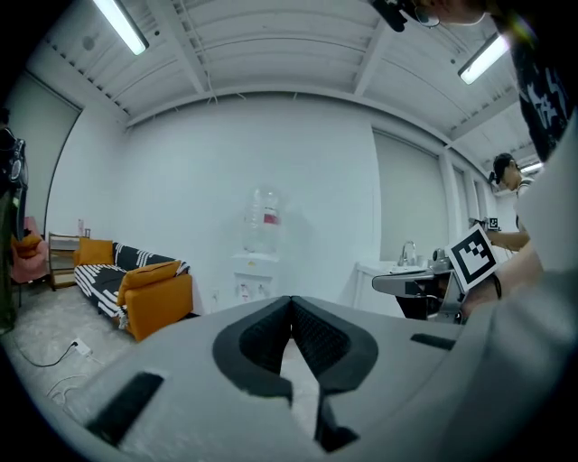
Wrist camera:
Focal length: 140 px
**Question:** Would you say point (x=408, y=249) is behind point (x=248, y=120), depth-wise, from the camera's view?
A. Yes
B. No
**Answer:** B

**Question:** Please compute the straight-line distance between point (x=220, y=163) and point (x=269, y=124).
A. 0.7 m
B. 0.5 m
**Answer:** A

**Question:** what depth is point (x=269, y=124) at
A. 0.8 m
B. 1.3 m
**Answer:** B

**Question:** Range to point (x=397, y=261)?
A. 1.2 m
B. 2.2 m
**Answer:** A

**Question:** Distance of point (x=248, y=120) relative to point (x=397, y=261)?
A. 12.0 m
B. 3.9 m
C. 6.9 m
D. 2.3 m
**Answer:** D

